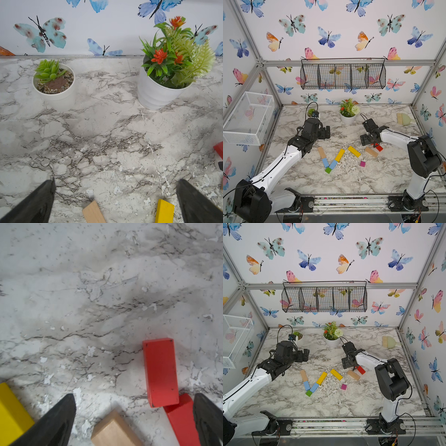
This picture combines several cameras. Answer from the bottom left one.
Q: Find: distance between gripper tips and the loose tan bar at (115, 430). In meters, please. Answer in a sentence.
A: The straight-line distance between the gripper tips and the loose tan bar at (115, 430) is 0.054 m.
